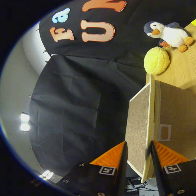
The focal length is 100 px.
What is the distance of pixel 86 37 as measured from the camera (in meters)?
0.801

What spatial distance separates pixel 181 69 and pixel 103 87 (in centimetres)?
87.5

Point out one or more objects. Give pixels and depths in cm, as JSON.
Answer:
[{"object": "storage box", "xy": [178, 116], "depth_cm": 14.8}]

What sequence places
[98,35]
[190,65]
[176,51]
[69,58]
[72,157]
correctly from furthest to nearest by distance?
[69,58] > [72,157] > [98,35] > [176,51] > [190,65]

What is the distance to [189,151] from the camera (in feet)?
0.381

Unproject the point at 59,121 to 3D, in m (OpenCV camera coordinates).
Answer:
(-0.489, 0.296, 1.053)

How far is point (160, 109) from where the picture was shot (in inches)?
5.98

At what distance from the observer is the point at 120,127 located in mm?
986

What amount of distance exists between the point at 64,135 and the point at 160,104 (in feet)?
3.643

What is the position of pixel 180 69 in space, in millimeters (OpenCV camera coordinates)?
(322, -148, 271)

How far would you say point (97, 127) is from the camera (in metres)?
1.004

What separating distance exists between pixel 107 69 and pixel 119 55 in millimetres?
229

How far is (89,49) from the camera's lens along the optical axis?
0.994 metres

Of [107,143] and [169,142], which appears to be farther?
[107,143]

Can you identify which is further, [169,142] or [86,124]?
[86,124]

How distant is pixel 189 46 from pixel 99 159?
1.614 ft

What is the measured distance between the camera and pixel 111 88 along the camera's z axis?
1.094 meters

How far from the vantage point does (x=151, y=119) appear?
0.462ft
